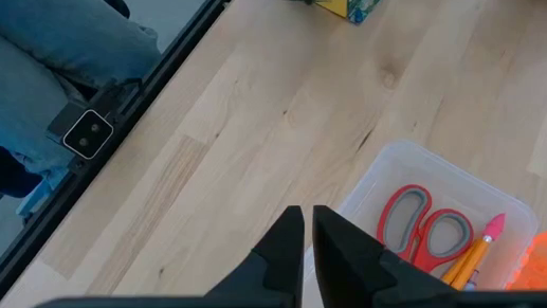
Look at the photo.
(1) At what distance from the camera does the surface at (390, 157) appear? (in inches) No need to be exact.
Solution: 13 in
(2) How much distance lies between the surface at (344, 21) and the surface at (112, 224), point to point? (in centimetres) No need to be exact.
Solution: 35 cm
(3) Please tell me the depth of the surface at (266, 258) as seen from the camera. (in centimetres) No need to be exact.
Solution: 7 cm
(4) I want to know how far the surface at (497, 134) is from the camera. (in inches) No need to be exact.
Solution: 13 in
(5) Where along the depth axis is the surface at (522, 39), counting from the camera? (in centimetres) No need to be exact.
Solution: 38 cm
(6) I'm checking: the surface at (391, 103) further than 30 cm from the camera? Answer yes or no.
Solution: yes
